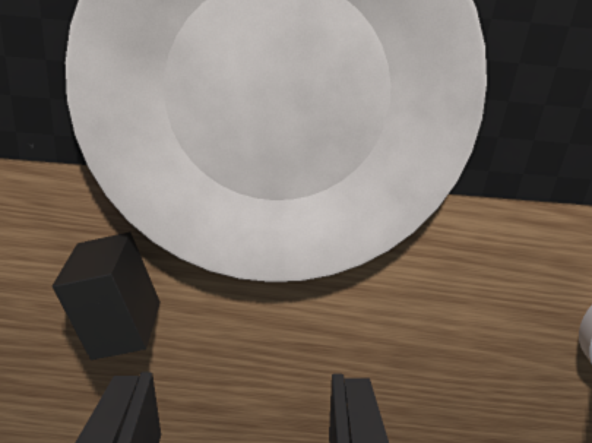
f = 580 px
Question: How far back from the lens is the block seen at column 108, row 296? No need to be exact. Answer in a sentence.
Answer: The camera sees the block seen at column 108, row 296 at a depth of 0.36 meters.

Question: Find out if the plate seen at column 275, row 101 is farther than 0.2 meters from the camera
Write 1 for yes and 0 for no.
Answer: 1

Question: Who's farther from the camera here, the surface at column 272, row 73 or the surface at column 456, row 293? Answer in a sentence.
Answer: Between the surface at column 272, row 73 and the surface at column 456, row 293, the one lying at greater depth is the surface at column 456, row 293.

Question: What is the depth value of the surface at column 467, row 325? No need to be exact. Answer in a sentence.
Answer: From the lens, the surface at column 467, row 325 is about 0.44 meters away.

